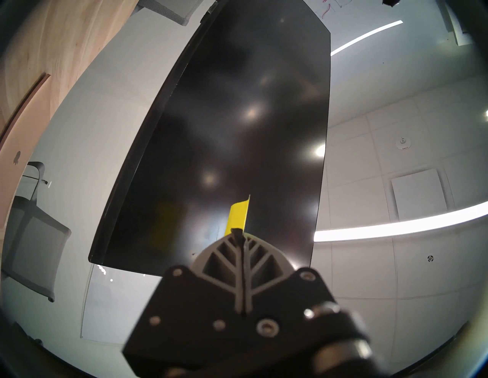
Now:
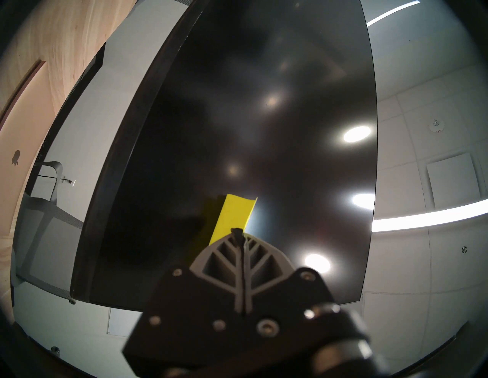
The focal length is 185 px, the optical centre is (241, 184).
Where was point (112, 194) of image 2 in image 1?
[123, 190]
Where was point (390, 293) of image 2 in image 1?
[356, 298]
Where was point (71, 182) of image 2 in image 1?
[47, 183]
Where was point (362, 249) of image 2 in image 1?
[304, 243]
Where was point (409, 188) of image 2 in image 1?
[373, 200]
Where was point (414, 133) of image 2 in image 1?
[380, 150]
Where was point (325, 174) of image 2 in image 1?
[272, 184]
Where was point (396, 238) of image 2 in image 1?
[361, 246]
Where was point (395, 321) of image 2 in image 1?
[363, 325]
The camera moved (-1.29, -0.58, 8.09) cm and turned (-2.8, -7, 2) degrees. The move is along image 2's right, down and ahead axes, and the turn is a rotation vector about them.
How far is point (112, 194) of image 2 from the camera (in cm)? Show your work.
Match in image 1: (123, 190)
Lens distortion: too large to triangulate
Depth by eye ≈ 11.4 cm
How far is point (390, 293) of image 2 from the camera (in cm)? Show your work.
Match in image 1: (356, 298)
Lens distortion: too large to triangulate
Depth by eye ≈ 132.2 cm
